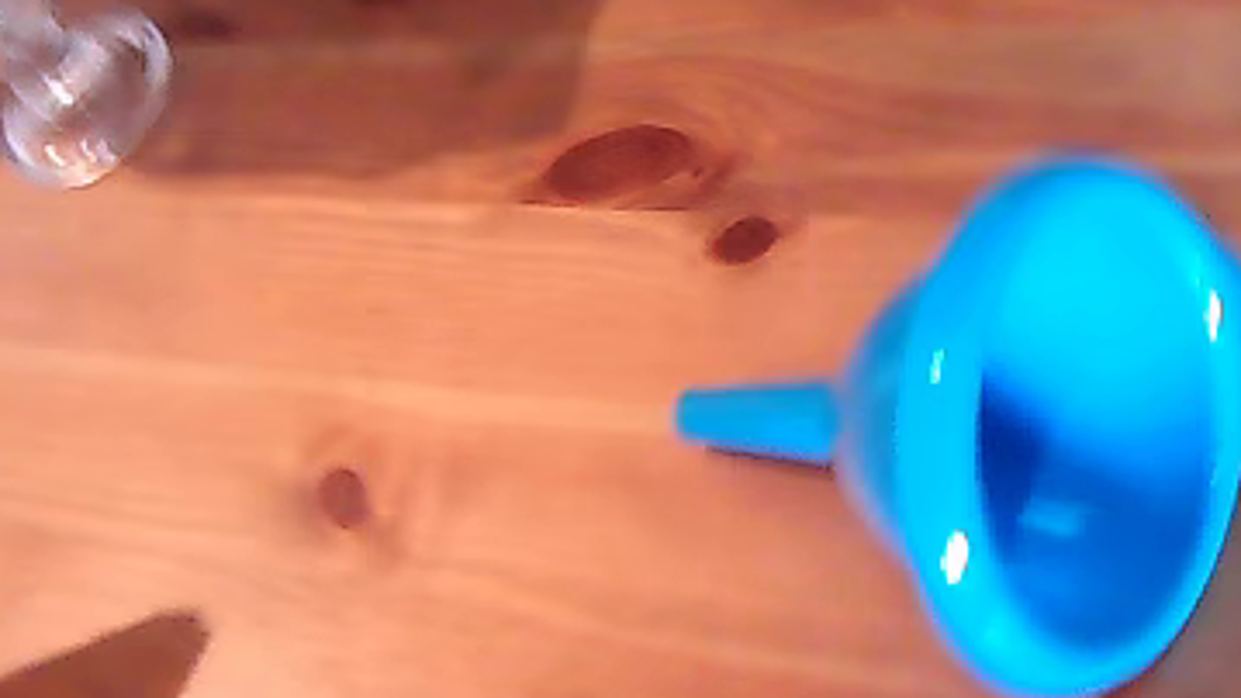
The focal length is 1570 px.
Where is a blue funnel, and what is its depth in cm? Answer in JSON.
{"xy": [1080, 523], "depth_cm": 26.8}
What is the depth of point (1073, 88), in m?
0.32
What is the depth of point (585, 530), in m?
0.32
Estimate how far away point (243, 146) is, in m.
0.41
